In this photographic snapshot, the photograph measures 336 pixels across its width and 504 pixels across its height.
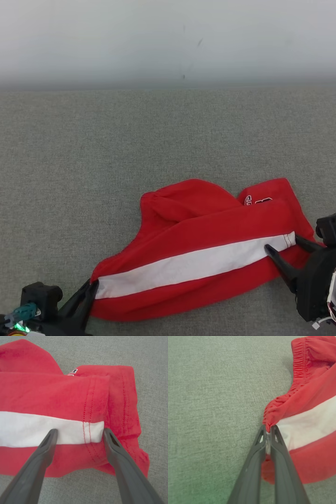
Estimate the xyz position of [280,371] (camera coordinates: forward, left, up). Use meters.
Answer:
(0.172, -0.044, 0.075)

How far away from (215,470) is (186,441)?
38 millimetres

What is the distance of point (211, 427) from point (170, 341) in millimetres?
176

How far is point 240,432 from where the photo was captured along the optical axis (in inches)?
4.57

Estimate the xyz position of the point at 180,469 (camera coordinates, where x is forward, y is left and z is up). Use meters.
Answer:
(0.097, 0.058, -0.041)

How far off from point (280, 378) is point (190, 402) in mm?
120

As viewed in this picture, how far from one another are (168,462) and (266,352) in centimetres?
20.4

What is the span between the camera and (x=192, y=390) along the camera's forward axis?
0.137 metres

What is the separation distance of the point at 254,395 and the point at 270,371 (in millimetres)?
56

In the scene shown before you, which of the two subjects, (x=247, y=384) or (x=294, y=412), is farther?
(x=247, y=384)

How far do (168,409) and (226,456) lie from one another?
0.076 m

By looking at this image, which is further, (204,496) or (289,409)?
(289,409)

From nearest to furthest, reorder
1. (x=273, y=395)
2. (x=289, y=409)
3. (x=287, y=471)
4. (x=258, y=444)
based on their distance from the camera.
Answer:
(x=287, y=471)
(x=258, y=444)
(x=289, y=409)
(x=273, y=395)

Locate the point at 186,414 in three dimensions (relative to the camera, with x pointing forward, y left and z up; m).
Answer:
(0.120, 0.065, 0.005)

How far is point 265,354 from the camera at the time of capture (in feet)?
0.639

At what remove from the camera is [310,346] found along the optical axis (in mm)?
151

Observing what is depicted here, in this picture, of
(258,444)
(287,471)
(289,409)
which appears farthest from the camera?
(289,409)

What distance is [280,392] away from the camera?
0.148m

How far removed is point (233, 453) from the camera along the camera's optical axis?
106 millimetres

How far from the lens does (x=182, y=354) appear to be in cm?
17.2

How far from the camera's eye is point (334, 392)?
13.0cm

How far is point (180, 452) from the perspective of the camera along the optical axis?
4.06 inches

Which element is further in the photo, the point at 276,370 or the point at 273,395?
the point at 276,370
